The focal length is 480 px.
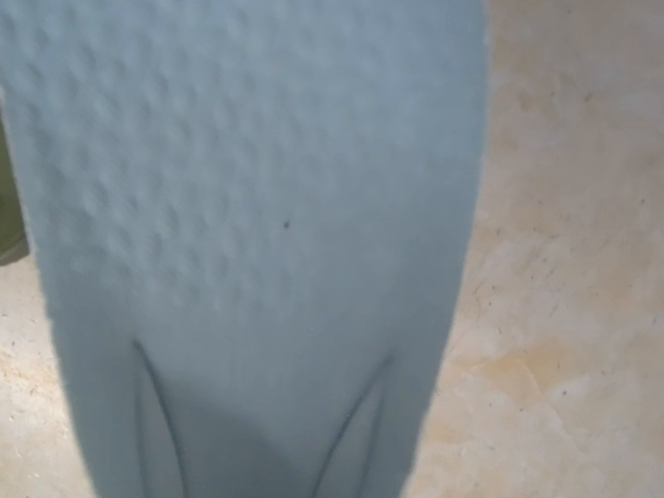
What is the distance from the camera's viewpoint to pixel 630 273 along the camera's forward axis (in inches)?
11.26

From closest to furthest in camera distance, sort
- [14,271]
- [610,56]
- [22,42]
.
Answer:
[22,42], [14,271], [610,56]

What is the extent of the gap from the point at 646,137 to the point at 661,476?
0.178m

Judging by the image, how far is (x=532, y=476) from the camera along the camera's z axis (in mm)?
289

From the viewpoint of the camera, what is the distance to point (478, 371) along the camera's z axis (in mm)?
278

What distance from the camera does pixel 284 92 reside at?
0.064 meters

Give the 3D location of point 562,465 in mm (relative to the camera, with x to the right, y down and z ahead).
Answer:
(129, 117, 291)

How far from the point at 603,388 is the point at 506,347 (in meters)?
0.060

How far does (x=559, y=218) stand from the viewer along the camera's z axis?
277 millimetres

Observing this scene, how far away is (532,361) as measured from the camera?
282mm

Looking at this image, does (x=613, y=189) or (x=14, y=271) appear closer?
(x=14, y=271)

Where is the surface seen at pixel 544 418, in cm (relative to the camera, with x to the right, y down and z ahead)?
(11.6, 9.0, 28.6)

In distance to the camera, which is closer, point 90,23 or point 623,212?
point 90,23

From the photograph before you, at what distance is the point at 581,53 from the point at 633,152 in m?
0.054

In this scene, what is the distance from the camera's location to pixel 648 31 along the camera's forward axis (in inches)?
10.81

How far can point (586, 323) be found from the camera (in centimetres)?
28.5

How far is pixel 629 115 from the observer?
277 millimetres

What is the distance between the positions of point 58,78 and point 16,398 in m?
0.247

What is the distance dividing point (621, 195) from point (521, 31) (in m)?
0.094

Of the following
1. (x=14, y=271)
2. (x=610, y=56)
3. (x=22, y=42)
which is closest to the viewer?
(x=22, y=42)

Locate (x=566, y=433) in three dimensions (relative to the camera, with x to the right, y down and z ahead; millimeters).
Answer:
(130, 99, 290)

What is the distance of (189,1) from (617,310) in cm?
28.9

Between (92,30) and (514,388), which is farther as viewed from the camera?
(514,388)
